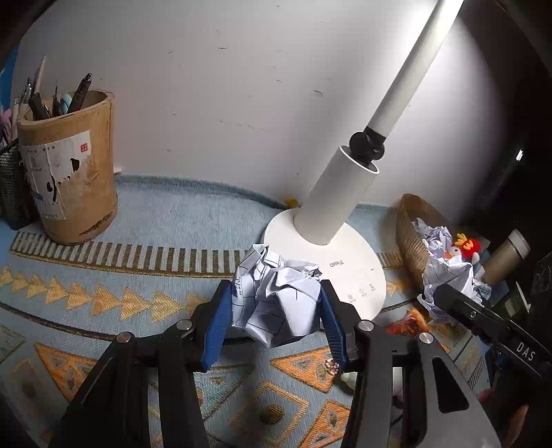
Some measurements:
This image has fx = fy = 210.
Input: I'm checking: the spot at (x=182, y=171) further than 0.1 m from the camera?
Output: Yes.
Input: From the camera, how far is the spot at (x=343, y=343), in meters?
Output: 0.068 m.
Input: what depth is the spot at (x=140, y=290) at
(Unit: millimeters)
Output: 142 mm.
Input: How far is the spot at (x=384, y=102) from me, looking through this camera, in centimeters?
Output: 13.6 cm.
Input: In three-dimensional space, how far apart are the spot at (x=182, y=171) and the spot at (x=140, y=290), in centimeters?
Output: 13.9 cm.
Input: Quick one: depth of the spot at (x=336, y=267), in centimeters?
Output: 21.6 cm.
